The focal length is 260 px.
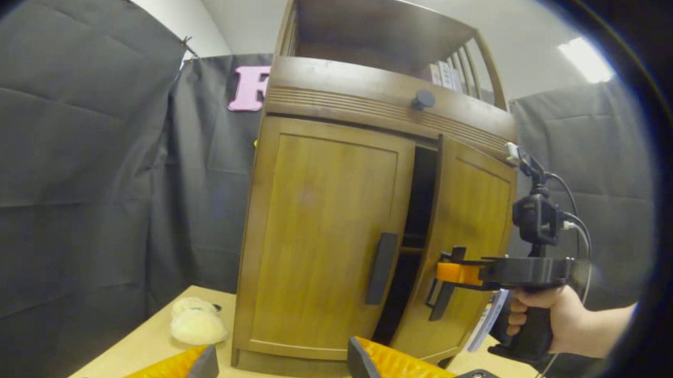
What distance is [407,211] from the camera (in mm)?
575

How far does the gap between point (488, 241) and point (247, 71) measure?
4.096 feet

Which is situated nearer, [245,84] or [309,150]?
[309,150]

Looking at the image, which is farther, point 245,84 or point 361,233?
point 245,84

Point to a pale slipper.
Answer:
(195, 323)

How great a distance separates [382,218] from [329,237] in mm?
127

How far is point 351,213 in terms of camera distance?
0.535 meters

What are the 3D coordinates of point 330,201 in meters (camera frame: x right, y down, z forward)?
(-0.012, 0.029, 0.527)

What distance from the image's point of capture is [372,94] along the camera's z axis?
0.554m

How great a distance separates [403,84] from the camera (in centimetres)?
57.1

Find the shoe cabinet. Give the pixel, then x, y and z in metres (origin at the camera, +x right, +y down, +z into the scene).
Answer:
(376, 98), at (0.103, -0.238, 0.555)

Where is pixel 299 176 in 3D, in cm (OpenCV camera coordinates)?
(-7.6, -3.1, 51.4)

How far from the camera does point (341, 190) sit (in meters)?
0.532

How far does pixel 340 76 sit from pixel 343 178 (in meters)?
0.273

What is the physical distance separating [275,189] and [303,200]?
0.209 ft

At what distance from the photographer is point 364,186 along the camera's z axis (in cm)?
54.2

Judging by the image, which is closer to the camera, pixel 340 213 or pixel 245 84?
pixel 340 213

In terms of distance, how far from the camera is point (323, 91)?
532 millimetres

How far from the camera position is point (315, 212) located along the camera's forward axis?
1.704ft
